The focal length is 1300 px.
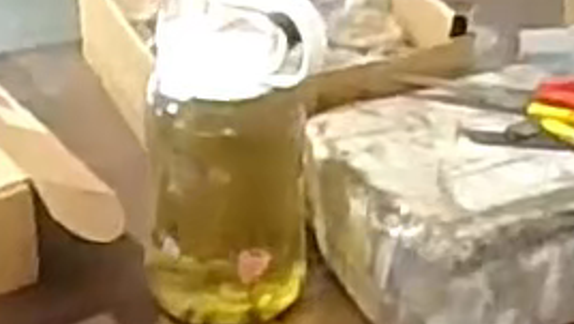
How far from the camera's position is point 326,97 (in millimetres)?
993

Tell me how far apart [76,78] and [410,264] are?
1.533 ft

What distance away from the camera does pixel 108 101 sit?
118.9 cm

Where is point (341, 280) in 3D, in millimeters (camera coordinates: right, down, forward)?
(38, 83, 923)

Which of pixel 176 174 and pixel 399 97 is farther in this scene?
pixel 399 97

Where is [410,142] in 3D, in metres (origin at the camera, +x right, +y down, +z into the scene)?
(0.087, -0.014, 0.924)

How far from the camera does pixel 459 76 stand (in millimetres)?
1007

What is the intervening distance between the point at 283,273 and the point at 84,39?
40.1 centimetres

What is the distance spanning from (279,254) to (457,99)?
19.0 centimetres

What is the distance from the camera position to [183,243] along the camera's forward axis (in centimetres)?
87.8

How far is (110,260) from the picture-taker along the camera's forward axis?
3.016ft

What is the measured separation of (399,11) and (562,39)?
13.8 cm

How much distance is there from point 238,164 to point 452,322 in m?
0.174

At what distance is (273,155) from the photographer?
86.4 cm

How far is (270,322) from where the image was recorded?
908 millimetres

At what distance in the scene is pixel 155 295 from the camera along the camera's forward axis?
0.913m

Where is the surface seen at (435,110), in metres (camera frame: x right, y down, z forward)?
(0.110, -0.038, 0.964)

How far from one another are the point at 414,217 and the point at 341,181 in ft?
0.216

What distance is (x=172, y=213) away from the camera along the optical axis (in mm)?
868

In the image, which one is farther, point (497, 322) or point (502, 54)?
point (502, 54)

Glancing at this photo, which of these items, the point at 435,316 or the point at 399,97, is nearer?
the point at 435,316
